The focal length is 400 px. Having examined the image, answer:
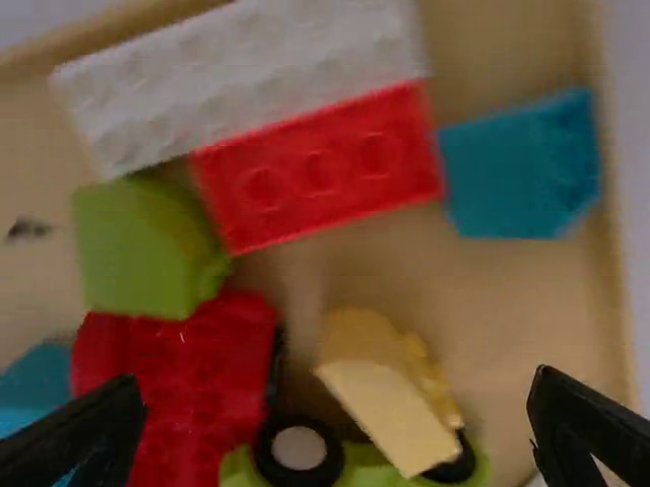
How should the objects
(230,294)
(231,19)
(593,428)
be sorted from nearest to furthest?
1. (593,428)
2. (231,19)
3. (230,294)

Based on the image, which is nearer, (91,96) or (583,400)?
(583,400)

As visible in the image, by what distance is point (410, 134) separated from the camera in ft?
0.361

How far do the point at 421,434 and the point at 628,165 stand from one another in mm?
108

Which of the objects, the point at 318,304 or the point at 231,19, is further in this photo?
the point at 318,304

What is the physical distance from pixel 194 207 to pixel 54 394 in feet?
0.269

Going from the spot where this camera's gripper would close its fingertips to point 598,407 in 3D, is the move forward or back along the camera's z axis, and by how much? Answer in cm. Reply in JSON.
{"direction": "back", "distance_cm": 2.4}

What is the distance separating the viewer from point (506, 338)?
5.64 inches

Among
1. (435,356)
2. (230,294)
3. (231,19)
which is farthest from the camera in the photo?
(435,356)

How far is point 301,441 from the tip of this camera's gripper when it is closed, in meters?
0.047

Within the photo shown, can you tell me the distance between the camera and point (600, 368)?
0.143m

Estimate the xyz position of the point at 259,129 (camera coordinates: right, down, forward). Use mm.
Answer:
(-21, -33, 110)

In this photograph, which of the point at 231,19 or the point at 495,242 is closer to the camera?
the point at 231,19

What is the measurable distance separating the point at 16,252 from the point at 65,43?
0.240ft

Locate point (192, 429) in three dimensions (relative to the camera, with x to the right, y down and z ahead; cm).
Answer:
(-4.5, 5.9, 12.6)

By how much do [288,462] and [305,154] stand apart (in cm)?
9.4

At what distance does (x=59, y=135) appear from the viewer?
12.5cm

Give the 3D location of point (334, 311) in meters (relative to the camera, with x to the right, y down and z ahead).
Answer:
(0.000, 0.023, 0.141)

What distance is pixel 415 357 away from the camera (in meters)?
0.135

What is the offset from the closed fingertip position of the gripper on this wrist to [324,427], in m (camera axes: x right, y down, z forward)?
(-0.004, 0.028, 0.041)

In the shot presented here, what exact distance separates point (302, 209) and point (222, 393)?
62 mm

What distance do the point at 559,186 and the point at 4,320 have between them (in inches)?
7.54

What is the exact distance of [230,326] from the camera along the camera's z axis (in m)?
0.120

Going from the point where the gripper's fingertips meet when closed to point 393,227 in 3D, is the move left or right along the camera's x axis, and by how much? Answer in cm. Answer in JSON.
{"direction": "right", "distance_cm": 1.9}

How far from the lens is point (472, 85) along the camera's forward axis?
0.384 ft

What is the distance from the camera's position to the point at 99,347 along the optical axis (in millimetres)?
117

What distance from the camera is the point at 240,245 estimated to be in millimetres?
121
